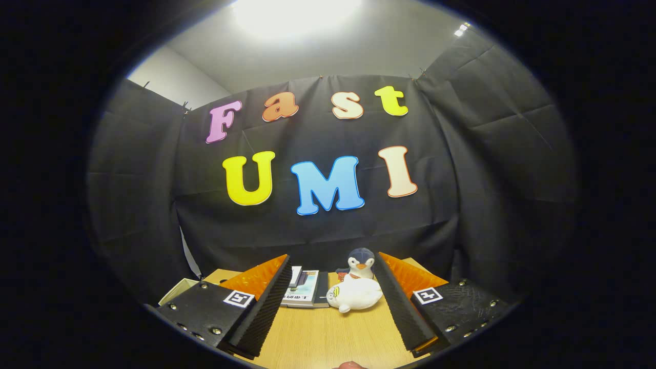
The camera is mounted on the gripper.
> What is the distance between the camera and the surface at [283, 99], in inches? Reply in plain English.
Relative to the camera, the surface at [283, 99] sits at a depth of 36.0 in.
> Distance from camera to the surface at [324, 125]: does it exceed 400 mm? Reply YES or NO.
YES.
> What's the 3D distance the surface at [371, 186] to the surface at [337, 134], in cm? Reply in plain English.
The distance from the surface at [371, 186] to the surface at [337, 134] is 37.9 cm.
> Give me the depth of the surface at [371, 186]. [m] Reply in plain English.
The camera sees the surface at [371, 186] at a depth of 0.860 m.
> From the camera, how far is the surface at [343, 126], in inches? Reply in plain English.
Relative to the camera, the surface at [343, 126] sits at a depth of 34.9 in.
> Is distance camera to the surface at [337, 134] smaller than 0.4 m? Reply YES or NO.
NO.
